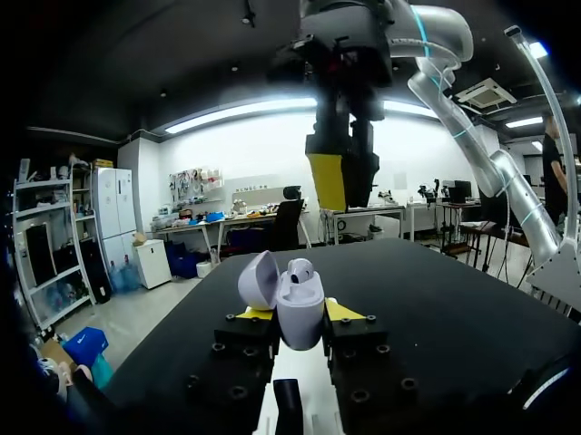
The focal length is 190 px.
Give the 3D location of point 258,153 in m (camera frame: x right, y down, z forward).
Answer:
(-0.762, -1.250, 2.978)

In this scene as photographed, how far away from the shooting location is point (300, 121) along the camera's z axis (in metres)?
2.944

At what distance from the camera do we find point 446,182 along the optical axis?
2.998 meters

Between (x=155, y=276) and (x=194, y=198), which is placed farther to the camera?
(x=194, y=198)

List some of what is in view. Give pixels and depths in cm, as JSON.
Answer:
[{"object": "case", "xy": [301, 324], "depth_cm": 8.8}, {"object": "lid", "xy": [258, 281], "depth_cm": 9.1}]

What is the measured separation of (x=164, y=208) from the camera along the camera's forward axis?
9.413ft

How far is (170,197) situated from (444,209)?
4.892 metres

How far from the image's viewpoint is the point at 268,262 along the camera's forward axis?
0.108 m

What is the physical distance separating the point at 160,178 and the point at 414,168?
4.899 metres

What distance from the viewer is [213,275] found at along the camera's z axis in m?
0.504

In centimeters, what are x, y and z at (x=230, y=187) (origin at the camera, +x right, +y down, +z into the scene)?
(-123.6, -69.0, 300.2)

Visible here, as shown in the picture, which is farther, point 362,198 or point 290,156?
point 290,156

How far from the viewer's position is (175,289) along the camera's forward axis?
6.445 feet

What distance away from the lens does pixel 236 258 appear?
2.135 feet

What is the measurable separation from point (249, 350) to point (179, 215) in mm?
3591

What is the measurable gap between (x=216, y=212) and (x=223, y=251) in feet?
2.534

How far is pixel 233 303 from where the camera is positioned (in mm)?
343

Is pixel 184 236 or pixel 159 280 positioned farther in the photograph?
pixel 184 236
